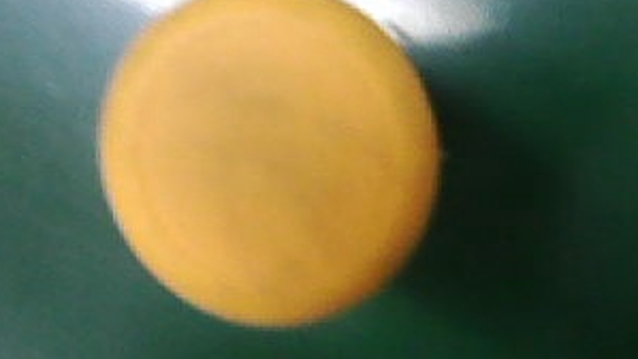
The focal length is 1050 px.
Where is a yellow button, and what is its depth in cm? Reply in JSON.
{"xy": [272, 142], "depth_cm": 11.7}
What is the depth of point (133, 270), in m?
0.194
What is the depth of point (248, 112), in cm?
11.7
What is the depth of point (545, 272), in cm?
19.4
